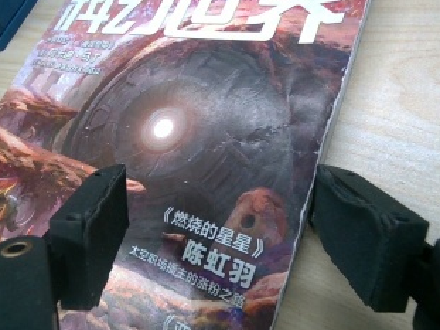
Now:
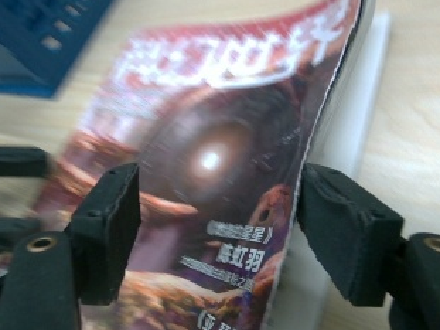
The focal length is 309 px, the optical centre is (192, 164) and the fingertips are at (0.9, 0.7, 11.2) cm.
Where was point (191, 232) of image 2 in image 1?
[138, 215]
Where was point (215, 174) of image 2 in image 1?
[169, 147]
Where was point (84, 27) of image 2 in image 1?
out of view
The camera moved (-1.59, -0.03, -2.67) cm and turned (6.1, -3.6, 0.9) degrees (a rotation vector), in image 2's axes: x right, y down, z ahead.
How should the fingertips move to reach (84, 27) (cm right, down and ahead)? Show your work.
Match in image 1: out of view, so can't triangulate
Depth by eye ~ 28.4 cm
Right of the camera = (x - centre x) * depth / focal length = (84 - 192) * 28.4 / 309 = -9.9 cm
Down from the camera = (y - centre y) * depth / focal length = (27 - 164) * 28.4 / 309 = -12.6 cm
From the fingertips = (right, down, depth) - fingertips = (-9.9, -12.6, 28.4) - (0.9, 0.7, 11.2) = (-10.8, -13.3, 17.2) cm
If I closed now, would that point be between the fingertips? no
